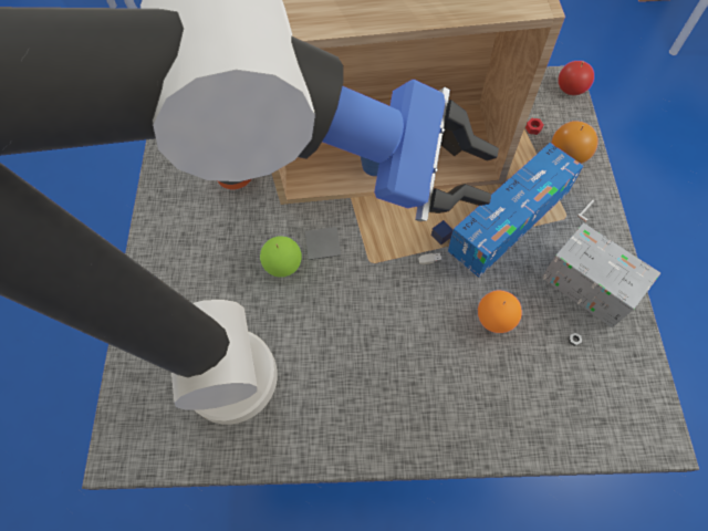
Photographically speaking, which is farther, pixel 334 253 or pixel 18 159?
pixel 18 159

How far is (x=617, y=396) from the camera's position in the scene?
0.755 metres

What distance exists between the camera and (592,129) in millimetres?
887

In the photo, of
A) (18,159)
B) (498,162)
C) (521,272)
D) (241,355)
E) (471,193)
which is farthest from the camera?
(18,159)

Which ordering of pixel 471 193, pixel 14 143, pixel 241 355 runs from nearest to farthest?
pixel 14 143
pixel 471 193
pixel 241 355

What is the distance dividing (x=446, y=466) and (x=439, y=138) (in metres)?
0.470

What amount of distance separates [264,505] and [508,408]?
80.6 cm

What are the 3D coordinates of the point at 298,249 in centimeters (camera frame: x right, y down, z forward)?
(-8.6, -2.5, 83.0)

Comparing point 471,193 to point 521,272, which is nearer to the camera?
point 471,193

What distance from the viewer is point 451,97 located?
963 millimetres

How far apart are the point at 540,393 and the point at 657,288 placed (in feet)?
3.212

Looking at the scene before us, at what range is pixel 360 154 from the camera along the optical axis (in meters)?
0.413

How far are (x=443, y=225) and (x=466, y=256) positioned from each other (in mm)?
67

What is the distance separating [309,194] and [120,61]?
2.026 ft

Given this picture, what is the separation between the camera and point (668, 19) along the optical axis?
6.568ft

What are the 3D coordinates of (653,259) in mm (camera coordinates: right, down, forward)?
(871, -18, 1569)

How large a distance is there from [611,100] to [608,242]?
1.293 meters

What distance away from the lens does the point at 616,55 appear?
75.99 inches

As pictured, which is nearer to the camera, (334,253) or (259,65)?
(259,65)

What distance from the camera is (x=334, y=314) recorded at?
82.6 centimetres

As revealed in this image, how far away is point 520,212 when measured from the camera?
31.82 inches

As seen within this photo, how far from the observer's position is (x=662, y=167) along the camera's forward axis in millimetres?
1710

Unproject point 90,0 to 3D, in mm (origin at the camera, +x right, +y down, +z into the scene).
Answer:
(-1062, -1066, 2170)
